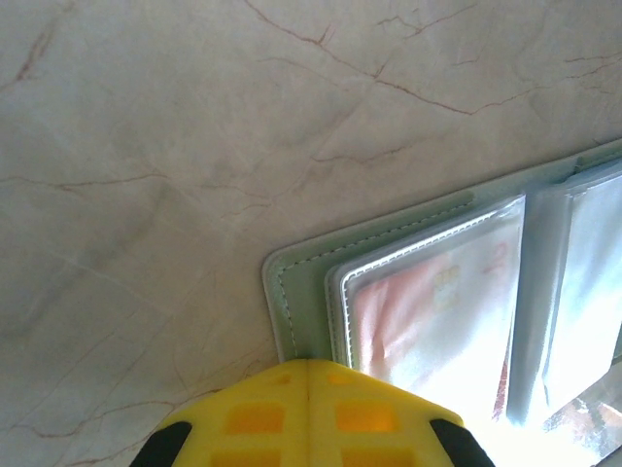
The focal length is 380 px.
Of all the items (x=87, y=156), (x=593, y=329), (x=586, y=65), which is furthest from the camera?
(x=593, y=329)

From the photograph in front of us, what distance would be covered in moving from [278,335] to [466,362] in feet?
0.194

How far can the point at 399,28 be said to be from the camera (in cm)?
7.9

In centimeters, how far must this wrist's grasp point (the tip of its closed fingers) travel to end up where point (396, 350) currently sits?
2.2

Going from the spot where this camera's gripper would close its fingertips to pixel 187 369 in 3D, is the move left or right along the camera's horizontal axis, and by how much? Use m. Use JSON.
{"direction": "left", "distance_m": 0.026}

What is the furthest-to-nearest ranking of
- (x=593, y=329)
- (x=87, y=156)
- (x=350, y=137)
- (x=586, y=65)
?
(x=593, y=329) → (x=586, y=65) → (x=350, y=137) → (x=87, y=156)

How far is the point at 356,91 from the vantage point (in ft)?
0.259

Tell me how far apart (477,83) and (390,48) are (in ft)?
0.092

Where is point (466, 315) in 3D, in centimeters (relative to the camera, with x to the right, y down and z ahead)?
(4.3, 2.2, 10.3)

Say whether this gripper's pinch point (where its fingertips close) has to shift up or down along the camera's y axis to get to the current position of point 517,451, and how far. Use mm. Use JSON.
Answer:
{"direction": "down", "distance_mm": 60}

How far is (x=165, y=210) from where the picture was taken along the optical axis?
0.069m

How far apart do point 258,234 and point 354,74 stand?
3.8 cm

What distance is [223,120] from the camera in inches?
2.71

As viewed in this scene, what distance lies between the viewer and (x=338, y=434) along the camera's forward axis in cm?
6.0

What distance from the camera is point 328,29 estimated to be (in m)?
0.072

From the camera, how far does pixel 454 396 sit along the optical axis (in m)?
0.114

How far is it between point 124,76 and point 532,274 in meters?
0.121

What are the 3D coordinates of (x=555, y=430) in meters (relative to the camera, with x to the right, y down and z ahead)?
(0.119, 0.093, 0.180)

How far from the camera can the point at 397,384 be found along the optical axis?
9.7 cm

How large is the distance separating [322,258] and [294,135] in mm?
27

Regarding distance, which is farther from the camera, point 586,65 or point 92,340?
point 586,65

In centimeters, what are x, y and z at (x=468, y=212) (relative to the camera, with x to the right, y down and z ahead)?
(4.3, -0.6, 10.0)

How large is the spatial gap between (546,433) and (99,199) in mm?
207

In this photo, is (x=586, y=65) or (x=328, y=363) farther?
(x=586, y=65)

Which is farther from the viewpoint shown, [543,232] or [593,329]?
[593,329]

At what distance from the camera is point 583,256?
115 millimetres

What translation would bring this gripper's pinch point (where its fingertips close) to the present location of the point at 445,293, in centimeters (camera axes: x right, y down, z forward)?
(3.5, -2.0, 0.3)
